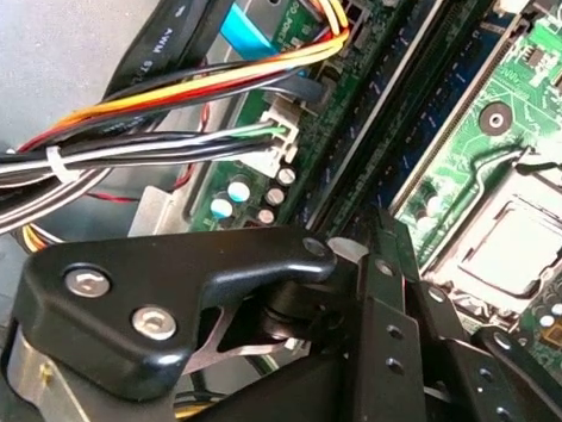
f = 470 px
**Question:** The processor socket at pixel (516, 240) width?
**Answer:** 54mm

